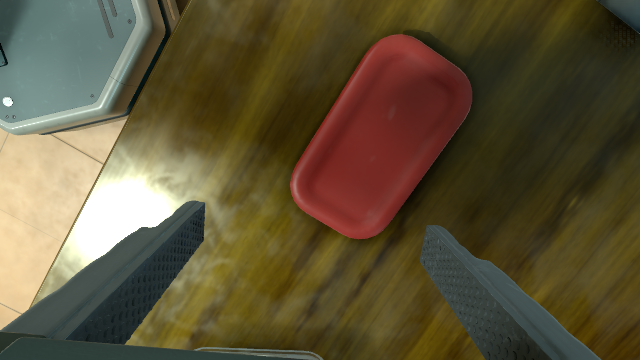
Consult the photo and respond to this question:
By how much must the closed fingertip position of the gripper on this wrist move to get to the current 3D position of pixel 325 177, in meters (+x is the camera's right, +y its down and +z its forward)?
(0.007, -0.033, 0.098)

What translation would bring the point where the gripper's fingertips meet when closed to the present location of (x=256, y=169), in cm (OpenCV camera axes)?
(-5.5, -4.0, 11.1)

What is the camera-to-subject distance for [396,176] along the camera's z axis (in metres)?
0.303

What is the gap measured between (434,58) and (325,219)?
0.525 ft

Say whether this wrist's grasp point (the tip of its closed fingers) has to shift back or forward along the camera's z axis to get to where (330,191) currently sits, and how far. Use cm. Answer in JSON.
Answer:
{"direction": "forward", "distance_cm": 10.1}

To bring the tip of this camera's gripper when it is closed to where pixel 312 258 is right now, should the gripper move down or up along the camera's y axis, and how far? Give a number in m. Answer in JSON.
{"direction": "down", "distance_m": 0.044}

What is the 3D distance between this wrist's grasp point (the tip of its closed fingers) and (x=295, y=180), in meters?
0.102

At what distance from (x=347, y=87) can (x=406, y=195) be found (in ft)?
0.345

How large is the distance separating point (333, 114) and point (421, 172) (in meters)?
0.090

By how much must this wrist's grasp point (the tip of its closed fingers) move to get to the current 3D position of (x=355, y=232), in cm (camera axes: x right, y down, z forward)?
(3.4, 1.6, 10.6)

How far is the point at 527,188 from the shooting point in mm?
326

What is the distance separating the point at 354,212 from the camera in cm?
31.2

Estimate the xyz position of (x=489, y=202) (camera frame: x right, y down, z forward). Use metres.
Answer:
(0.159, 0.021, 0.328)

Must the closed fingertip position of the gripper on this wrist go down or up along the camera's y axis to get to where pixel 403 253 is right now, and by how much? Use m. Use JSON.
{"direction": "down", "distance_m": 0.040}

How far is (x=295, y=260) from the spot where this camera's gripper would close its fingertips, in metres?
0.139

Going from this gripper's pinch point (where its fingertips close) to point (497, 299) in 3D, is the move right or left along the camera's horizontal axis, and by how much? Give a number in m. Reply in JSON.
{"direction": "right", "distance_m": 0.068}

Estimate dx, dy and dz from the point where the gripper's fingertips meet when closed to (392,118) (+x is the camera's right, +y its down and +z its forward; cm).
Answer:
(6.3, -8.2, 8.5)

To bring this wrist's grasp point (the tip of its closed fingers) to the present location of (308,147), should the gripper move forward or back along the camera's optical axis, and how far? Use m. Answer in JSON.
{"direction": "forward", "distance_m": 0.090}

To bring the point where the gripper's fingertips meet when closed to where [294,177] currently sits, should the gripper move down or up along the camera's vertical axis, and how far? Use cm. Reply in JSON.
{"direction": "up", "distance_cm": 3.3}

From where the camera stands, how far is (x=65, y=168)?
107.1 centimetres
